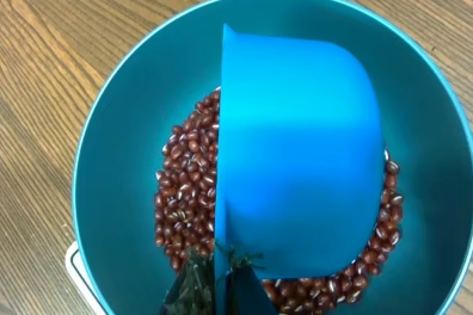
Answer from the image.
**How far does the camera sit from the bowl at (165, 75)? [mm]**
209mm.

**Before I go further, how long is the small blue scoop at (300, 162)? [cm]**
7.0cm.

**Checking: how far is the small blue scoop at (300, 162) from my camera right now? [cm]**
10.0cm.

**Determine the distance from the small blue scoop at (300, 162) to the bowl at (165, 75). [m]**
0.127m.

